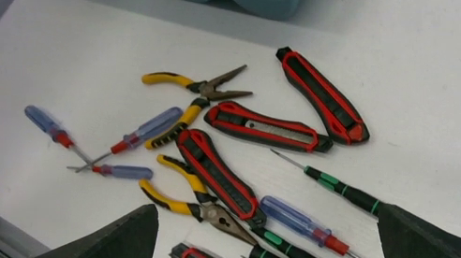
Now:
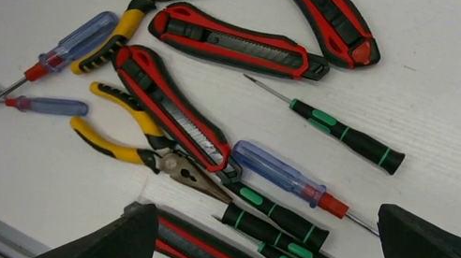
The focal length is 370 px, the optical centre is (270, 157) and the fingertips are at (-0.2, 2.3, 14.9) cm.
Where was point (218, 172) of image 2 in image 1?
[248, 219]
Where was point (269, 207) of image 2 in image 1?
[286, 246]
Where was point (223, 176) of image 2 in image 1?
[252, 222]
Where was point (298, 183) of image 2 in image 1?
[309, 228]
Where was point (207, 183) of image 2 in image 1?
[238, 229]
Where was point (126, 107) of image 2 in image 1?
[182, 172]
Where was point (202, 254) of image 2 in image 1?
out of view
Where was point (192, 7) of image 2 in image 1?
[236, 104]
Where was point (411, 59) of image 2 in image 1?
[393, 138]
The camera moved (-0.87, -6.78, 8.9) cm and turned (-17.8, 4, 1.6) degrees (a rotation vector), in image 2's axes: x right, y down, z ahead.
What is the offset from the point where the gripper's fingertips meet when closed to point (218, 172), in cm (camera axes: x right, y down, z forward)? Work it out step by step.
Same point in image 1: (248, 219)
Lens distortion: small
With the camera's turn undone = (248, 219) rotated by (17.8, -4, -1.6) degrees = (222, 104)
Disparity in y = 104 - 172 = -68 px
Pixels from centre = 104 - 157 = -53 px
Depth = (focal length · move down - pixels from centre · move ahead) / disparity = (370 · (-6.78) - (-53) · 8.9) / (-68) = (-2508.6 - (-471.7)) / (-68) = -2036.9 / (-68) = 30.0 cm
Right of the camera = (x - centre x) · depth / focal length = (218 - 270) · 30.0 / 370 = -4.2 cm
Down from the camera = (y - centre y) · depth / focal length = (172 - 157) · 30.0 / 370 = 1.2 cm
Offset = (right, down, depth) - fingertips = (-4.2, 1.2, 30.0) - (-0.2, 2.3, 14.9) = (-4.0, -1.1, 15.1) cm
Would the fingertips close on that exact spot? no
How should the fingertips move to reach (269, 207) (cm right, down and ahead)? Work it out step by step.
Same point in image 1: (286, 246)
Lens distortion: small
With the camera's turn undone = (286, 246) rotated by (17.8, -4, -1.6) degrees = (261, 129)
Disparity in y = 129 - 207 = -78 px
Pixels from centre = 129 - 157 = -28 px
Depth = (focal length · move down - pixels from centre · move ahead) / disparity = (370 · (-6.78) - (-28) · 8.9) / (-78) = (-2508.6 - (-249.2)) / (-78) = -2259.4 / (-78) = 29.0 cm
Right of the camera = (x - centre x) · depth / focal length = (269 - 270) · 29.0 / 370 = -0.1 cm
Down from the camera = (y - centre y) · depth / focal length = (207 - 157) · 29.0 / 370 = 3.9 cm
Offset = (right, down, depth) - fingertips = (-0.1, 3.9, 29.0) - (-0.2, 2.3, 14.9) = (0.1, 1.6, 14.1) cm
Would the fingertips close on that exact spot? no
